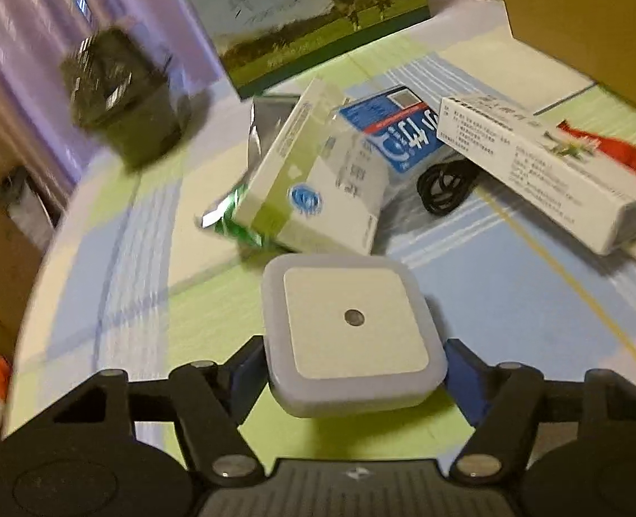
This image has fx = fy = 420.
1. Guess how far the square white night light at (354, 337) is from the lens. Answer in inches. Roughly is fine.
Approx. 5 in.
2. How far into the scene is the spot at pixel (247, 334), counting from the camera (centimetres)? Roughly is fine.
Approx. 23 cm.
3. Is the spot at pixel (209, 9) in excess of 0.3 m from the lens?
Yes.
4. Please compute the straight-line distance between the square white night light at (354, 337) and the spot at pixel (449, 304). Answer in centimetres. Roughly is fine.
Approx. 7 cm.
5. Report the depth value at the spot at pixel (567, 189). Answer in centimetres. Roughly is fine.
Approx. 15 cm.
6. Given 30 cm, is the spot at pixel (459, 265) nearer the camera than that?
Yes.
